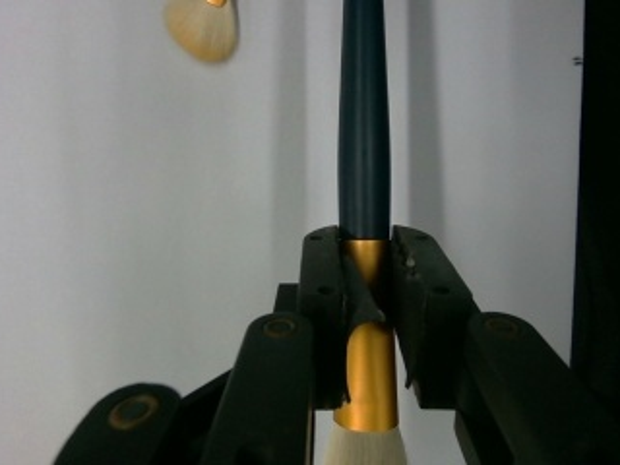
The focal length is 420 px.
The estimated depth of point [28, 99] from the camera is 7.5 inches.
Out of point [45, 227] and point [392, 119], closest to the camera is point [392, 119].
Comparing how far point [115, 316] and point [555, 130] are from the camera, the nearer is point [555, 130].
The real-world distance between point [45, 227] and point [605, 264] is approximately 9.4 inches.
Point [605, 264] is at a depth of 6.2 inches.
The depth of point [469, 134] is 6.2 inches.
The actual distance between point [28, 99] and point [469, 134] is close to 7.4 inches.
